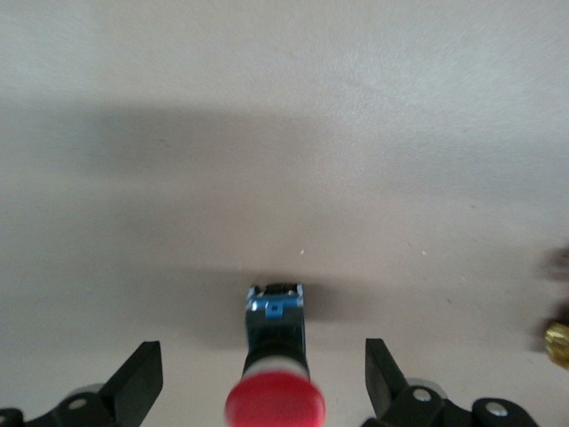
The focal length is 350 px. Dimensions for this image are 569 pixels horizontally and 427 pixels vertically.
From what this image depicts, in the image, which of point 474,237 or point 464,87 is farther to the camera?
point 474,237

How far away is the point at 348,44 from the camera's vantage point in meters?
0.157

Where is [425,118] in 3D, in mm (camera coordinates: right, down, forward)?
(68, -48, 169)

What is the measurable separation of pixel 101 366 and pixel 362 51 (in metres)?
0.230

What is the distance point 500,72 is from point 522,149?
0.041 meters

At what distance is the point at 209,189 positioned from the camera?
0.580 feet

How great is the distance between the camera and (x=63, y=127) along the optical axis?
0.166 meters

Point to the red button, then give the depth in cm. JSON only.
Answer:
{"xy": [273, 406], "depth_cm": 12.7}

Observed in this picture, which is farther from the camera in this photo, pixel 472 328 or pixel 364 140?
pixel 472 328

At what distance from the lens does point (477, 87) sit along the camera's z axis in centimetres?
16.4

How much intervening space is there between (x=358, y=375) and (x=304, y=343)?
0.222ft

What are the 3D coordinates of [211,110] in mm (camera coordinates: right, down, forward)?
(-37, -51, 165)

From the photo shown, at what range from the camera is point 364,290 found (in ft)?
0.645

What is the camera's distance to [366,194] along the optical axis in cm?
18.0

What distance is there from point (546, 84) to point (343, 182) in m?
0.107

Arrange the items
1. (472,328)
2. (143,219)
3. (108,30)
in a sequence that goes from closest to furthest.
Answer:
(108,30) → (143,219) → (472,328)

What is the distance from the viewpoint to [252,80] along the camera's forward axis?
0.161 meters

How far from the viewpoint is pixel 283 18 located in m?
0.154
